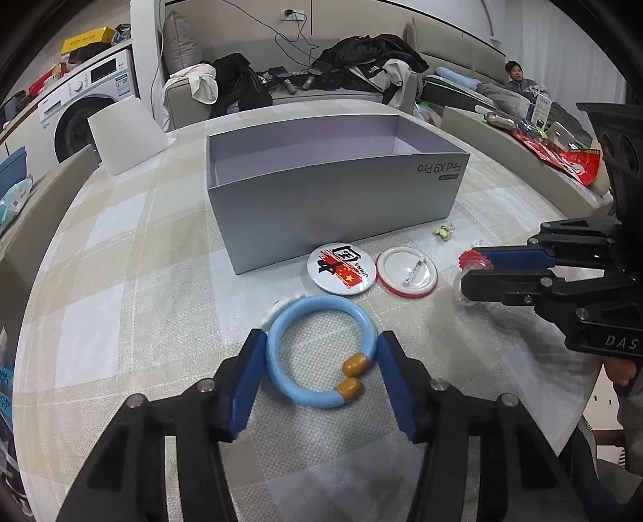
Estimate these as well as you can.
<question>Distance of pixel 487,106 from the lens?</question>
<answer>124.3 centimeters.</answer>
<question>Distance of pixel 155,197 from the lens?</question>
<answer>22.9 centimeters.</answer>
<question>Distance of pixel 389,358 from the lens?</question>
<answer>9.4 centimeters.</answer>
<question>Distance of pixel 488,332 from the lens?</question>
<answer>12.6 centimeters.</answer>
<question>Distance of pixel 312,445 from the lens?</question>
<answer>8.8 centimeters.</answer>
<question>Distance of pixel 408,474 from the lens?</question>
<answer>7.6 centimeters.</answer>
